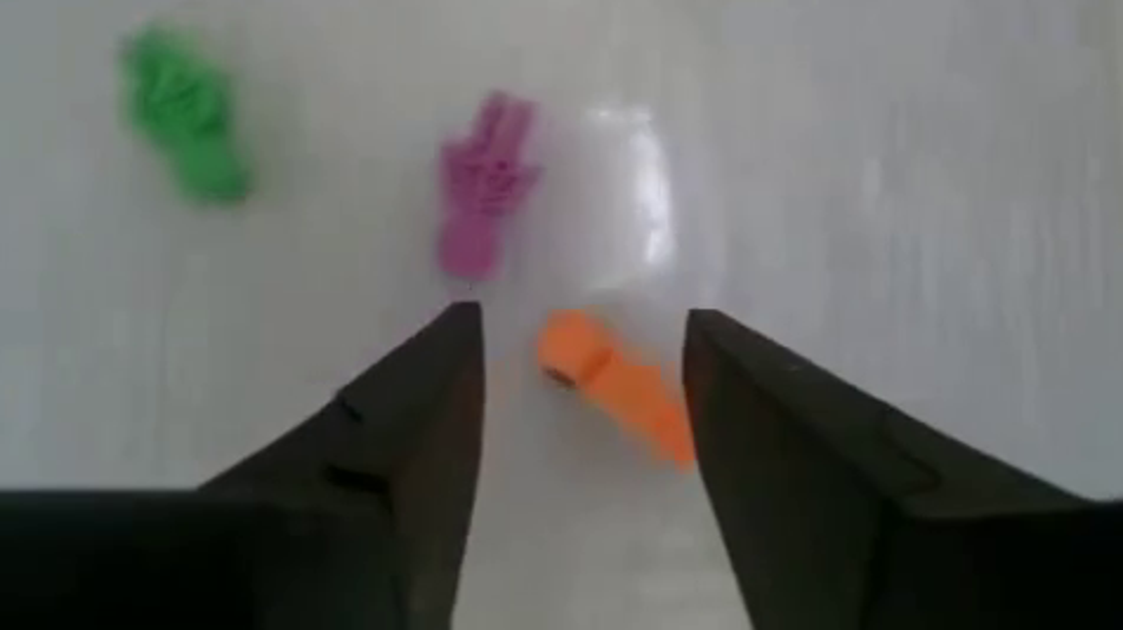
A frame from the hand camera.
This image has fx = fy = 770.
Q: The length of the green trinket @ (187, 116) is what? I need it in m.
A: About 0.039 metres.
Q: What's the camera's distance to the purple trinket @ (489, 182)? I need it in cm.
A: Its depth is about 14.9 centimetres.
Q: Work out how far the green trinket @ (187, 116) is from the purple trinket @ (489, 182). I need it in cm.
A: approx 5.8 centimetres
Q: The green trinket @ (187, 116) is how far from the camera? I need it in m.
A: 0.143 metres, roughly.
